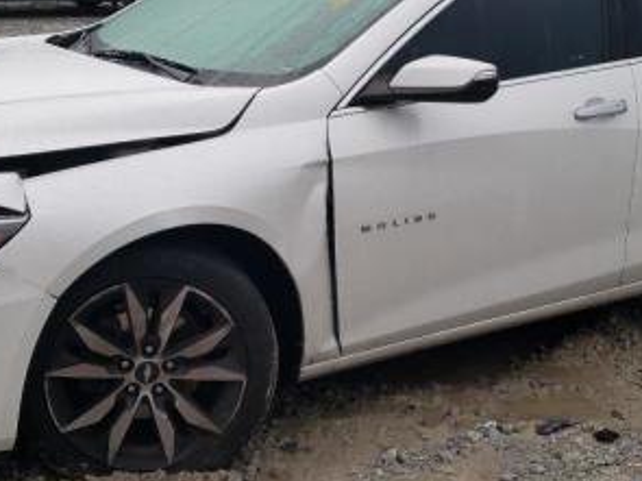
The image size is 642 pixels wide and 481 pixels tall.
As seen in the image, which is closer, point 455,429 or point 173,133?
point 173,133

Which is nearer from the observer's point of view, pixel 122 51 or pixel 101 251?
pixel 101 251

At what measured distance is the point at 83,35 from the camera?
4.56m

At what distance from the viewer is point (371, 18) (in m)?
3.79

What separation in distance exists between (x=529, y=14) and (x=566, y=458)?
4.99 ft

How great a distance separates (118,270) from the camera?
3194 millimetres

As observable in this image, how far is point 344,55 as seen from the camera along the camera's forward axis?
12.0 ft

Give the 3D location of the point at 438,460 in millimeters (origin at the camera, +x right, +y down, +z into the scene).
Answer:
(370, 692, 3741)

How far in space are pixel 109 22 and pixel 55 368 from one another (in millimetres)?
1857

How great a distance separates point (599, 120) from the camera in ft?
13.6

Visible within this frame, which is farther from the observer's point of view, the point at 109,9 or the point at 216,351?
the point at 109,9

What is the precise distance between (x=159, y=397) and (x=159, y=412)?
0.04m

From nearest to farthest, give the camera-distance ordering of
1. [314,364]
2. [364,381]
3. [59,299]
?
[59,299] < [314,364] < [364,381]

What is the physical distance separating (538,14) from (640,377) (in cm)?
143

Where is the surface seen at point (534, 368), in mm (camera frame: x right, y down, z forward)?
(811, 487, 4506)

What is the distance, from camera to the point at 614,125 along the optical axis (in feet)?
13.7

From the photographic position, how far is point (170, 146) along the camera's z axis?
332cm

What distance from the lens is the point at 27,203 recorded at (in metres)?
3.06

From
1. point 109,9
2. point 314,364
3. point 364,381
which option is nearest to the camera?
point 314,364

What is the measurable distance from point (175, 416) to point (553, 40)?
1.89 m

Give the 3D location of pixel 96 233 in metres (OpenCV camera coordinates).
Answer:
(-0.59, -0.02, 3.11)

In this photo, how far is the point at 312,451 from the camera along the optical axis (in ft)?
12.4

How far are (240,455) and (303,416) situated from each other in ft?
1.38
